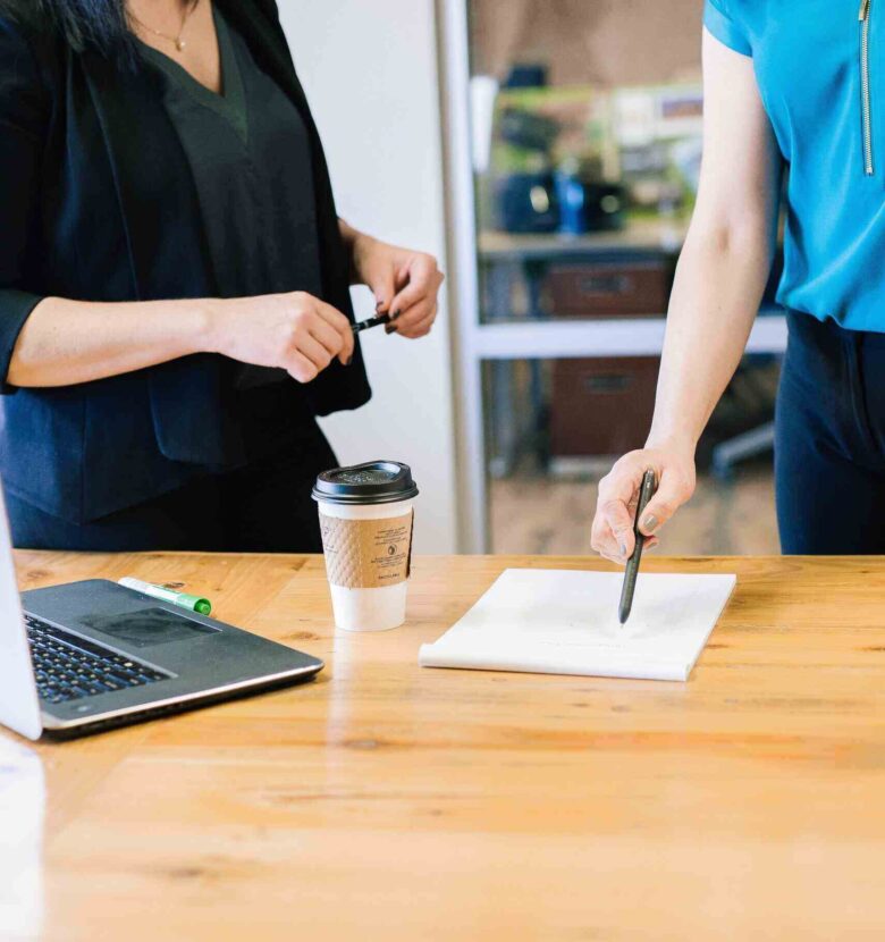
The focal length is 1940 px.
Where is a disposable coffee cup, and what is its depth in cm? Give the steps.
Position in the image: (368, 540)
Opposite edges: (365, 463), (368, 629)
Span in the image = sqrt((368 - 365)^2 + (629 - 463)^2) = 166 px
Real span ≈ 14.3 cm
Depth = focal length * real span / span in the image = 1940 * 14.3 / 166 = 167.1 cm
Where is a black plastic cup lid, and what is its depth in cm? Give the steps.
Position in the image: (367, 484)
Opposite edges: (313, 488), (413, 480)
Span in the image = sqrt((413 - 313)^2 + (488 - 480)^2) = 100 px
Real span ≈ 8.5 cm
Depth = focal length * real span / span in the image = 1940 * 8.5 / 100 = 164.9 cm
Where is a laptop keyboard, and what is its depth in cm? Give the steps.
Position in the image: (79, 665)
Opposite edges: (31, 652), (165, 679)
Span in the image = sqrt((165 - 31)^2 + (679 - 652)^2) = 137 px
Real span ≈ 11.1 cm
Depth = focal length * real span / span in the image = 1940 * 11.1 / 137 = 157.2 cm
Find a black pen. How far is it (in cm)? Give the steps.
Position in the image: (638, 551)
Opposite edges: (622, 623), (650, 469)
Span in the image = sqrt((650 - 622)^2 + (623 - 469)^2) = 157 px
Real span ≈ 13.5 cm
Depth = focal length * real span / span in the image = 1940 * 13.5 / 157 = 166.8 cm
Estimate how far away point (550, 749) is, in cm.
142.8
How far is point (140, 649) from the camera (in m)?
1.604
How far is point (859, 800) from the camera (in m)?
1.340
